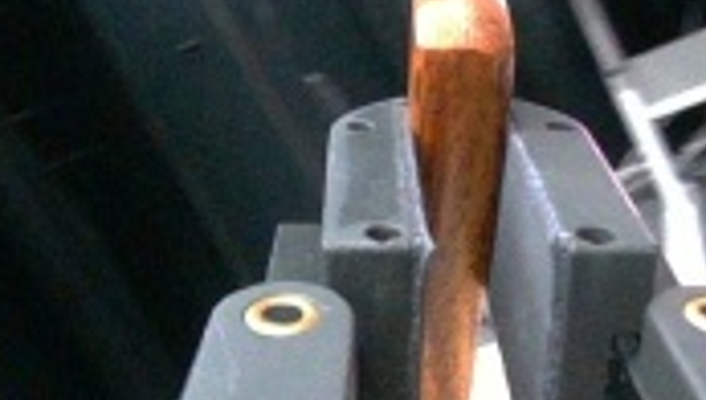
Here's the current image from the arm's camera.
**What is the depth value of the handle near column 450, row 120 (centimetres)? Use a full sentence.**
The camera is separated from the handle near column 450, row 120 by 9.2 centimetres.

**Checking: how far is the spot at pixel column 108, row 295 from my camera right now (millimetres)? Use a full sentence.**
The spot at pixel column 108, row 295 lies at roughly 1661 millimetres from the camera.

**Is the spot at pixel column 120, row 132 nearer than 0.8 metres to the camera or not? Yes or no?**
no

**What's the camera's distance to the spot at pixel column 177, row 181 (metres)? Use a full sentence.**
In camera coordinates, the spot at pixel column 177, row 181 has a depth of 1.628 metres.

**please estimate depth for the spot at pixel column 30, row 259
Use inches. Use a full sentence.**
Seen from the camera, the spot at pixel column 30, row 259 lies at a depth of 62.6 inches.

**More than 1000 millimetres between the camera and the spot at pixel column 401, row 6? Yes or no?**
yes

